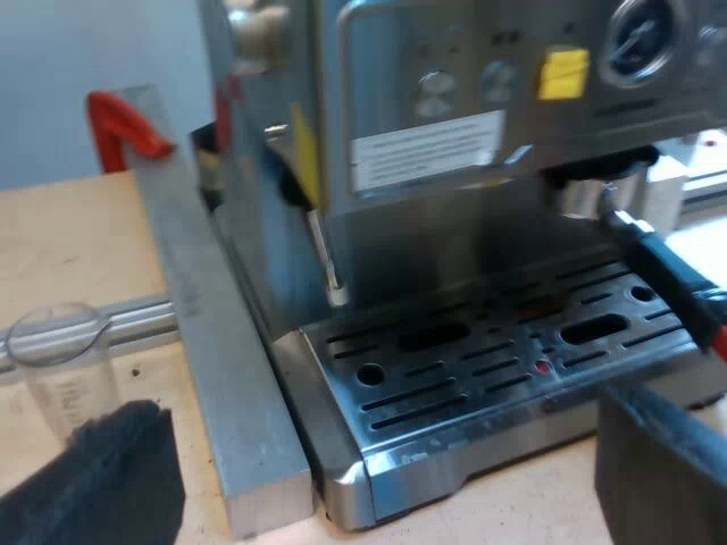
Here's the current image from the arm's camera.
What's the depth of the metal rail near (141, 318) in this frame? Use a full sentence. The estimated depth of the metal rail near (141, 318) from the camera is 521 mm.
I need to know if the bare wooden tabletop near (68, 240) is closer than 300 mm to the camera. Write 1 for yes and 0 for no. 0
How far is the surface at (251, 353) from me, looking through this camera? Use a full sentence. In this image, the depth of the surface at (251, 353) is roughly 467 mm.
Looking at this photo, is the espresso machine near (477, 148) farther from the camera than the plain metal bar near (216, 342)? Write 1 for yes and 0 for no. 0
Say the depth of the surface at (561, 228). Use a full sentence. The distance from the camera to the surface at (561, 228) comes out to 530 mm.
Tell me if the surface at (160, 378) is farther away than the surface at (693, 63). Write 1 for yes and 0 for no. 1
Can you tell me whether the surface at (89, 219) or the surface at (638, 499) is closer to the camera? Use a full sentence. Looking at the surface at (89, 219) and the surface at (638, 499), the camera sits closer to the surface at (638, 499).
